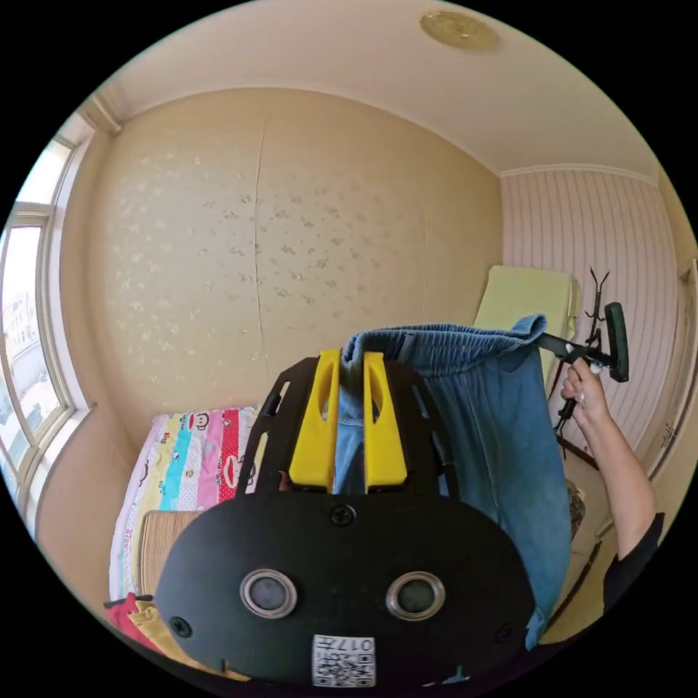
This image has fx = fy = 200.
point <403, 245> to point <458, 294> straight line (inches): 28.2
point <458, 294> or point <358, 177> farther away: point <458, 294>
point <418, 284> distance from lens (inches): 61.0
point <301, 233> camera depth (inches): 46.3
